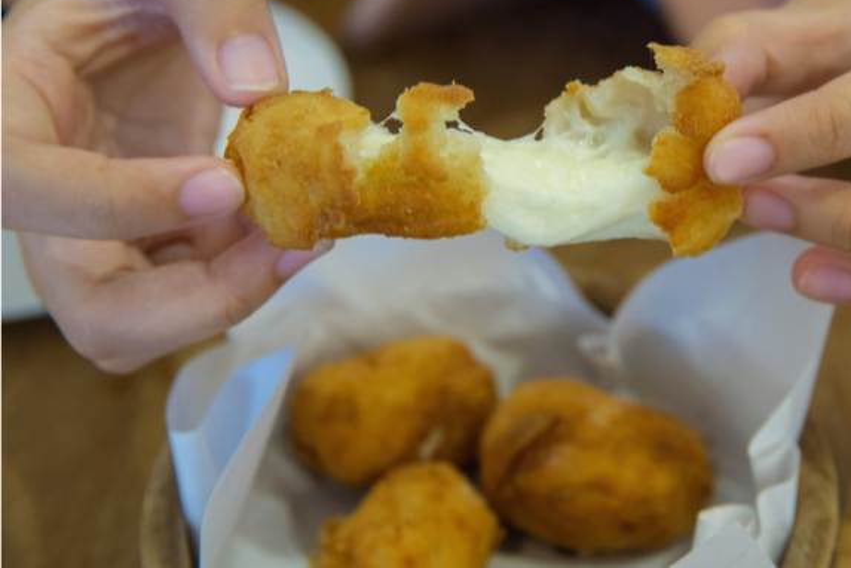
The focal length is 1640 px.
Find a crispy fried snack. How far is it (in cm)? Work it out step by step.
Position in the image: (493, 179)
Opposite edges: (244, 174), (703, 152)
Size in pixels = √((703 − 244)² + (174 − 152)²) = 460 px
Physical size ≈ 9.7 cm
Distance = focal length × physical size / size in pixels = 1640 × 9.7 / 460 = 34.6 cm
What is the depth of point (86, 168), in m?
0.345
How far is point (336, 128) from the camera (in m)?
0.340
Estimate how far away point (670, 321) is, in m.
0.439
